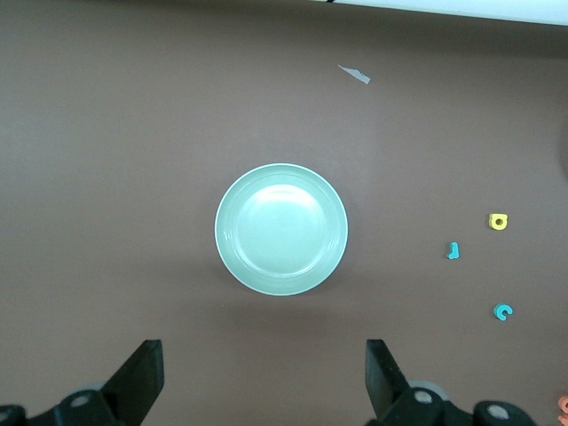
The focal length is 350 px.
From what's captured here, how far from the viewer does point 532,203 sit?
53.4 cm

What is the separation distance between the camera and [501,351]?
538mm

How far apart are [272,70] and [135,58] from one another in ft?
0.70

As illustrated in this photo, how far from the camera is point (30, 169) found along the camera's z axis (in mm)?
536

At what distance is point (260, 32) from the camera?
53.0cm

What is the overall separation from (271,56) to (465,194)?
37.2 cm

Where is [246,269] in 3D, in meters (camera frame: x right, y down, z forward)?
(-0.062, 0.080, 0.524)

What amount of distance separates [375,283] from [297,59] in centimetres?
37.0

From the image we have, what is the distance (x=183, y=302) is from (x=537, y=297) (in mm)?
558

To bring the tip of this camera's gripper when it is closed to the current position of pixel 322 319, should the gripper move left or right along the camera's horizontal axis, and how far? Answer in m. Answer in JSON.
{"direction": "right", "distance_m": 0.066}

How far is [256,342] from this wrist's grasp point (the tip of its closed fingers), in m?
0.40

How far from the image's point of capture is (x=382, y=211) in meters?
0.54

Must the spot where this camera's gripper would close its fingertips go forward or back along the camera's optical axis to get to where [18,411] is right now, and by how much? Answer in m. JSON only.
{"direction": "back", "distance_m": 0.067}

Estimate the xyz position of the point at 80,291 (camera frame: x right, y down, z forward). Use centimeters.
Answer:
(-32.7, 11.8, 54.0)

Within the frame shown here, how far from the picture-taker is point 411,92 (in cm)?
53.1

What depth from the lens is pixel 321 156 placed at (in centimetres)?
53.4

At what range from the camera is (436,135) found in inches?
20.97

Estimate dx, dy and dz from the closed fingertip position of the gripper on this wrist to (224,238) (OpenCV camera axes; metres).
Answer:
(-0.083, -0.030, 0.354)

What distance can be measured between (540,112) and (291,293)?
47.8 centimetres

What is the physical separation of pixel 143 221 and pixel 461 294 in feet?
1.68

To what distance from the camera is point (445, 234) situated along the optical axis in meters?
0.54

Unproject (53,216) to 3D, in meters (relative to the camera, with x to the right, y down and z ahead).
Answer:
(-0.368, 0.000, 0.538)
